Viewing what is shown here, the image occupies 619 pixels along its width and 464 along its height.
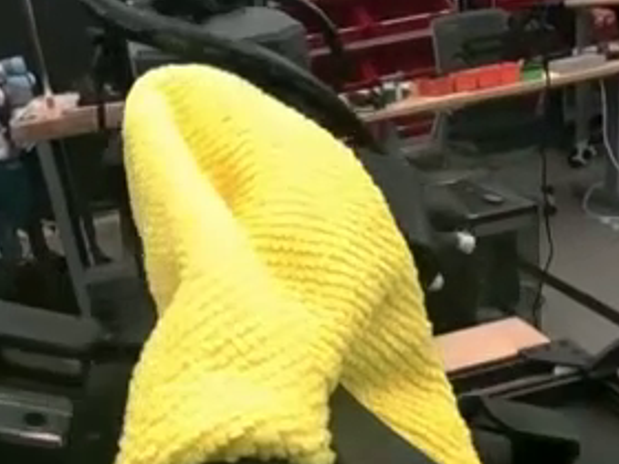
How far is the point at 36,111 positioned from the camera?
9.742 feet

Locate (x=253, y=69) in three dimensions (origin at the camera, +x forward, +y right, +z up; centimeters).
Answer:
(23.6, -1.9, 5.2)

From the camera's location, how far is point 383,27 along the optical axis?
15.059ft

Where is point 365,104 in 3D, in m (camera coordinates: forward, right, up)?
(3.278, 0.239, 0.560)

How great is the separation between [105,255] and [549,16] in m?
2.694

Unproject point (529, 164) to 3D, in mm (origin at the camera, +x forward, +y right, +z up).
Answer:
(3875, 1126, 341)

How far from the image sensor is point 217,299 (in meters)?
0.090

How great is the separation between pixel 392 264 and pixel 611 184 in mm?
4012

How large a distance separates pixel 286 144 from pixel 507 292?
2.480 metres

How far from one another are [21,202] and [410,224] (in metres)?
2.687

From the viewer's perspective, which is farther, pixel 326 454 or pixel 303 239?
pixel 303 239

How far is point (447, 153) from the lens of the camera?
12.498ft

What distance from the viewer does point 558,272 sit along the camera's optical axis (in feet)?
10.108

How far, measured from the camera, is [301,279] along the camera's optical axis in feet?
0.328

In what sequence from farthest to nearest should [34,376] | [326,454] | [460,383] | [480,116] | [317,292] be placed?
1. [480,116]
2. [460,383]
3. [34,376]
4. [317,292]
5. [326,454]

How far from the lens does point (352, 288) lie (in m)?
0.103

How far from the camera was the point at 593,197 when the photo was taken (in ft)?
12.479

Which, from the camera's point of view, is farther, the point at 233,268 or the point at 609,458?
the point at 609,458

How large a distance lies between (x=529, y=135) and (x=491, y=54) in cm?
51.6

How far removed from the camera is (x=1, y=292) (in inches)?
103.64

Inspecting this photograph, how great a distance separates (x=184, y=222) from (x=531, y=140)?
13.120ft

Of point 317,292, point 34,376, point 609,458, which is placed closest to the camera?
point 317,292

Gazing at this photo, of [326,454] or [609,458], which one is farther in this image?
[609,458]
